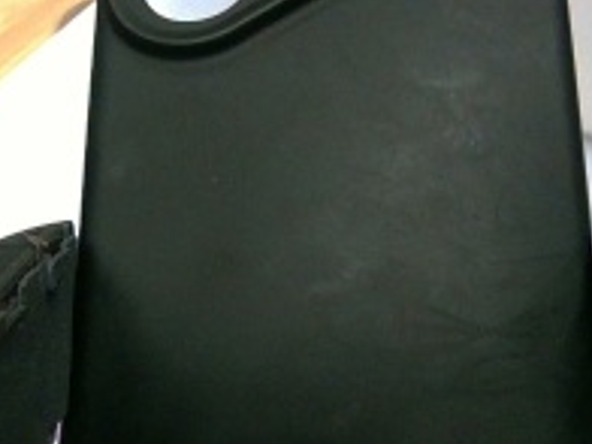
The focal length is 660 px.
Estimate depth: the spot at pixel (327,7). 9.5 cm
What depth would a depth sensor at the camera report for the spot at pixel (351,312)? 8.5 cm
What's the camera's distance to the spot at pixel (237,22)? 9.3 cm
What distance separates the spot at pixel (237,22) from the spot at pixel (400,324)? 4.7 cm
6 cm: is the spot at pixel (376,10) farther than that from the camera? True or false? true
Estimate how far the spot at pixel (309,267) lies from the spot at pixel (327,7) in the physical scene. 3.8 cm
